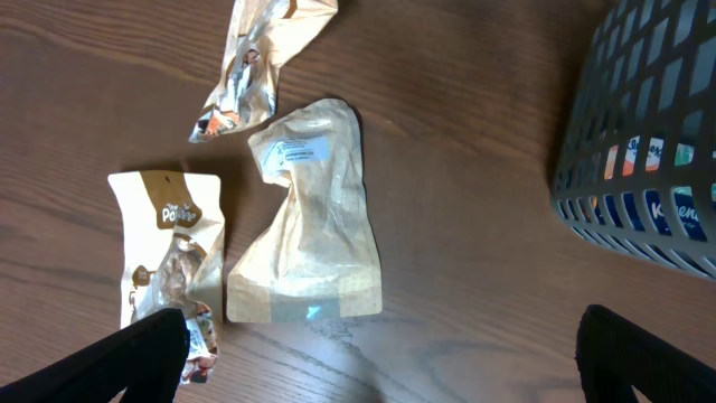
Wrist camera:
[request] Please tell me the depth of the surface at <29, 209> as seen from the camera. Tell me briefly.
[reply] Estimated at 41.6 cm.
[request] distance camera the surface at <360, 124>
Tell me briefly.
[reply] 39.1 cm.
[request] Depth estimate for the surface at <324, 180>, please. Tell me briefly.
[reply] The depth is 35.3 cm.
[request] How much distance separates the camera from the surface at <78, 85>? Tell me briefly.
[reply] 41.8 cm, roughly.
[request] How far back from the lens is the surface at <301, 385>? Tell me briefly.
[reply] The depth is 38.3 cm.
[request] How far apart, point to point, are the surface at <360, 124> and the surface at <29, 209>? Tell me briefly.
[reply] It's about 39.5 cm.
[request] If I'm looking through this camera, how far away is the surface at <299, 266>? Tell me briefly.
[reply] Depth: 35.0 cm.
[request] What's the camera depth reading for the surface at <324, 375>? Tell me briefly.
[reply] That's 38.1 cm.
